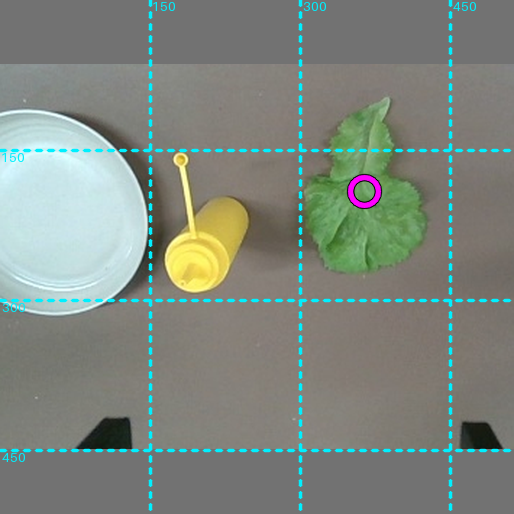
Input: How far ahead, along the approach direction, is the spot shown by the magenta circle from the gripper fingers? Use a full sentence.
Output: Only counting the approach direction, the spot shown by the magenta circle is forward of the fingertip plane by 14.6 in.
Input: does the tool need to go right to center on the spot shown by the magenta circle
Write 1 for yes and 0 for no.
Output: 1
